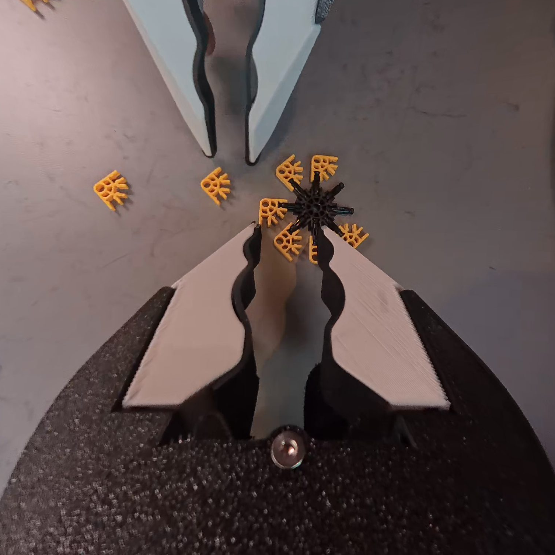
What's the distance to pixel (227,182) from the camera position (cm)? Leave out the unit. 15.3
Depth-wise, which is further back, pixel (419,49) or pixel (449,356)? pixel (419,49)
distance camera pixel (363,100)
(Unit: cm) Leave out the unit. 16.6
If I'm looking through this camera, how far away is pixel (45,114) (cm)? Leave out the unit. 15.1
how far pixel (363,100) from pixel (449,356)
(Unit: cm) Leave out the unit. 15.5
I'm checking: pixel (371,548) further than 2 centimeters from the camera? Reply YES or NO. YES
